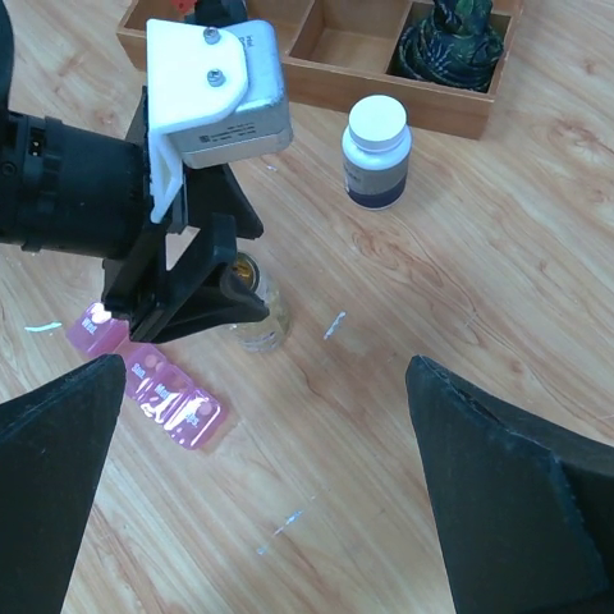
**Say whether the arm needs to shift left or right to align with the wooden tray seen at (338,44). Format: JSON**
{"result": "right"}

**Say whether the arm needs to shift left or right to align with the jar seen at (379,133). Format: JSON**
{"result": "right"}

**Guess how far the wooden tray is from the lens. Give it in millimetres. Format: JSON**
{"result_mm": 473}

**The jar seen at (379,133) — how far ahead of the fingertips along the approach axis, in millimetres? Format: JSON**
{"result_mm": 226}

